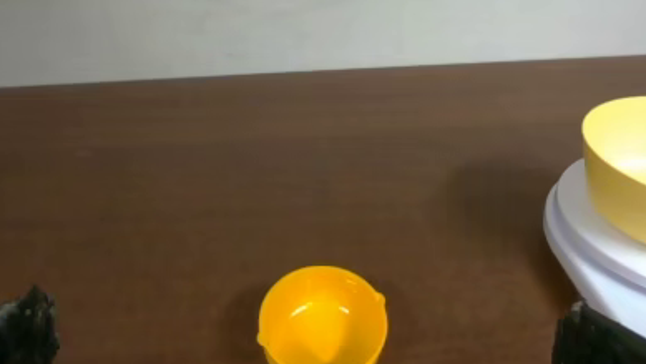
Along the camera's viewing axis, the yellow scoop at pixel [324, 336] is 12.0 in out.
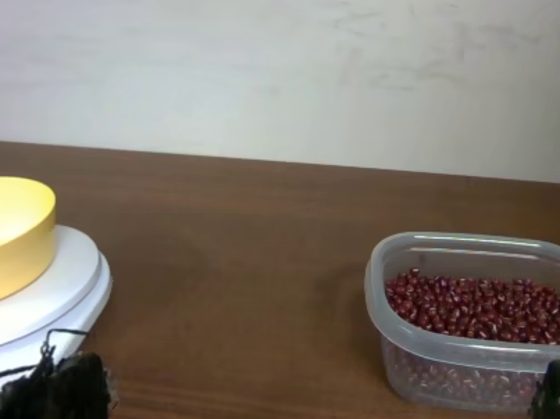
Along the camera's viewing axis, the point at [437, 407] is 11.1 in out.
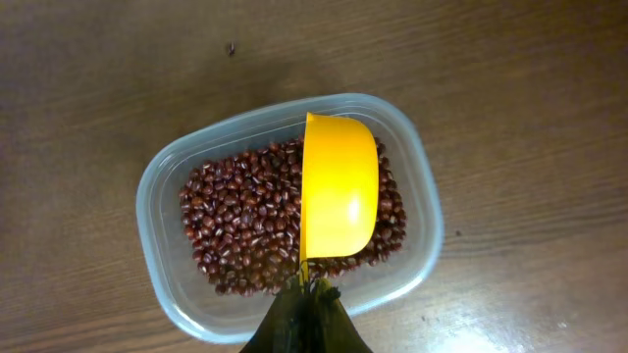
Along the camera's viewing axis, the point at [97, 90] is 9.9 in out.
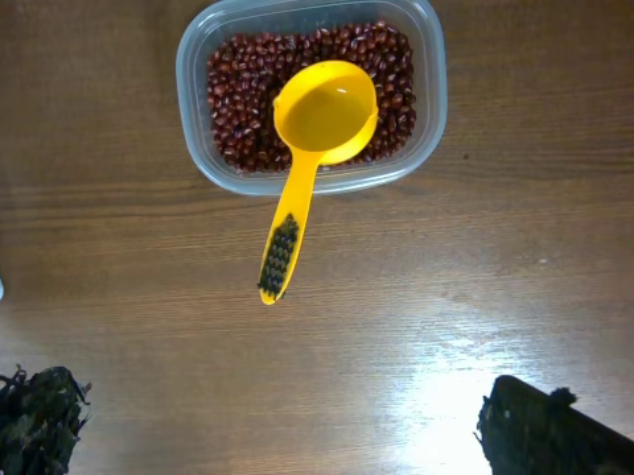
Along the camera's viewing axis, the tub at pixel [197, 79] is 10.3 in out.
